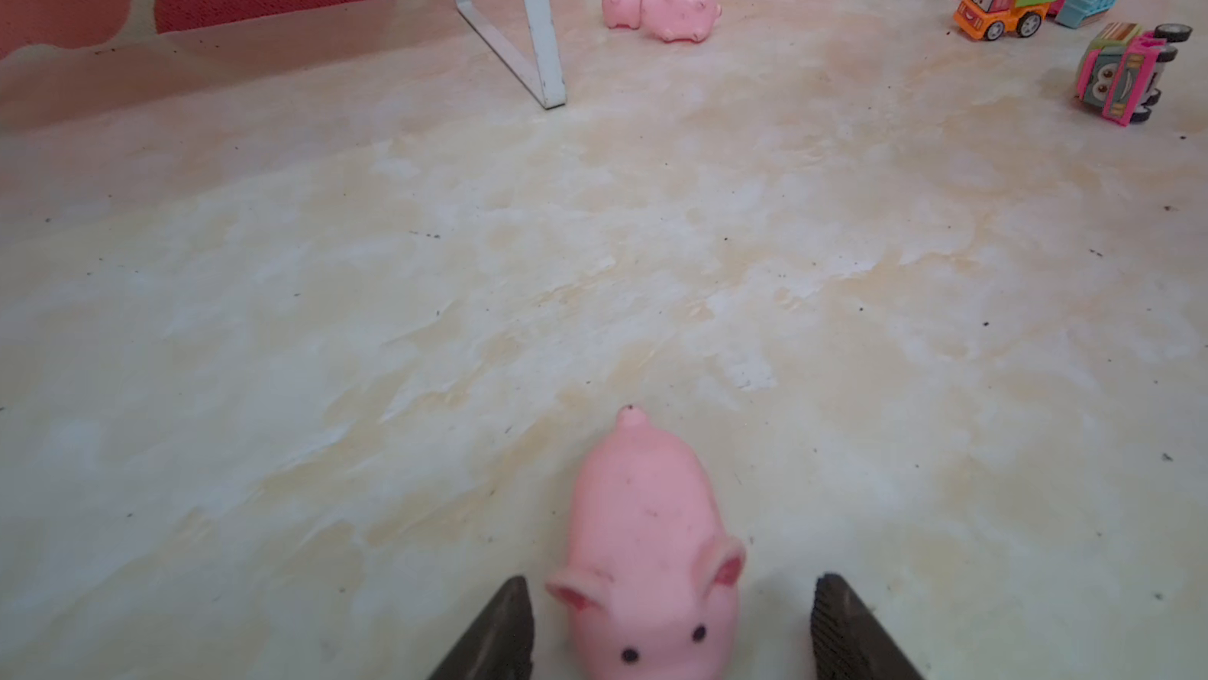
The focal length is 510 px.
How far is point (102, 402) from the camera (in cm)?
14.9
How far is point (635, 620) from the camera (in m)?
0.08
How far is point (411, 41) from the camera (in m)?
0.35
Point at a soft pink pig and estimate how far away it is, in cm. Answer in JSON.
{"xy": [647, 577], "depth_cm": 8.4}
